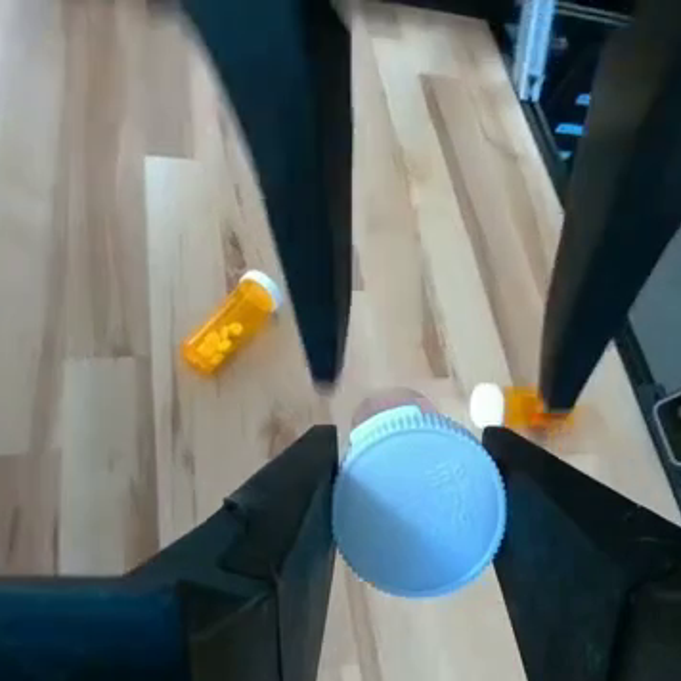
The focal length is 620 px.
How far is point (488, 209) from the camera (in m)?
0.468
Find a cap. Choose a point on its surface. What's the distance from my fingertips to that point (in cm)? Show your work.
Where the fingertips would meet: pixel (421, 458), depth ≈ 11.0 cm
Cap: pixel (421, 507), depth ≈ 8.7 cm
Forward = object depth − fingertip depth = 8.7 − 11.0 = -2.3 cm
Right of the fingertips ≈ -0.2 cm
Down from the fingertips ≈ 0.3 cm
Distance = √(forward² + right² + down²) = √((-2.3)² + (-0.2)² + 0.3²) = 2.3 cm
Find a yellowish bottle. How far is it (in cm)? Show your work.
Position in the image: (251, 305)
Opposite edges: (194, 368), (272, 279)
Size in the image = √((272 − 194)² + (368 − 279)²) = 118 px
Physical size ≈ 6.6 cm
Distance from the camera = focal length × physical size / size in the image = 620 × 6.6 / 118 = 34.7 cm
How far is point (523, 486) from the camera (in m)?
0.084
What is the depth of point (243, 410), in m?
0.338
